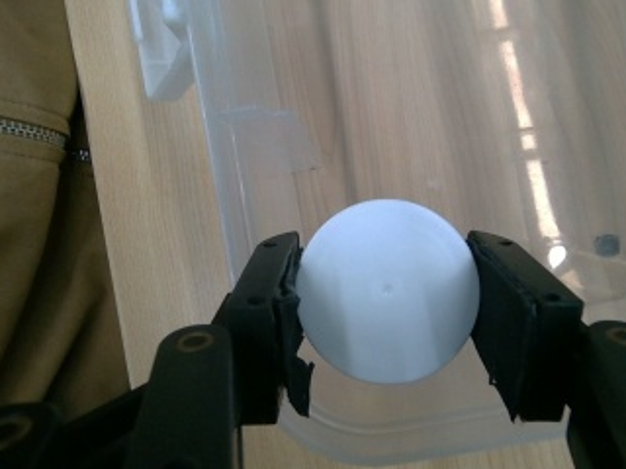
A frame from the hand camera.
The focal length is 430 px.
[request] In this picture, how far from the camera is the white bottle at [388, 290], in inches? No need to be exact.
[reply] Roughly 3 inches from the viewpoint.
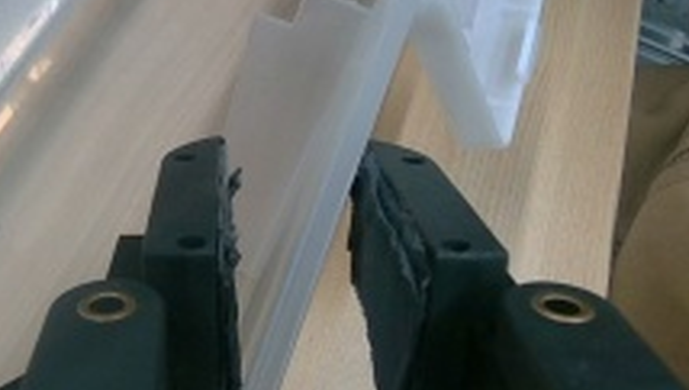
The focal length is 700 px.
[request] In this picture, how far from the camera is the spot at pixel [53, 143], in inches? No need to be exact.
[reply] Roughly 8 inches from the viewpoint.
